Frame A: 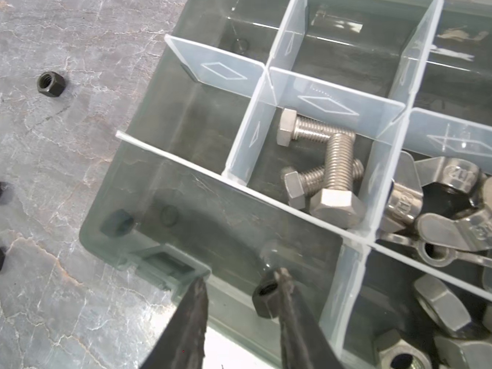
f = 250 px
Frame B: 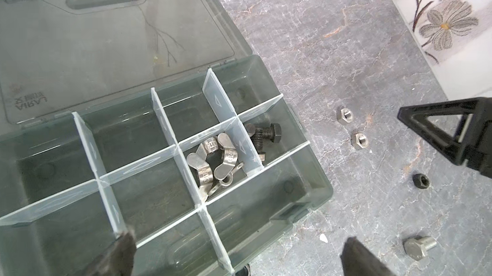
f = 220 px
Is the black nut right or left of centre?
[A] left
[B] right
[B] right

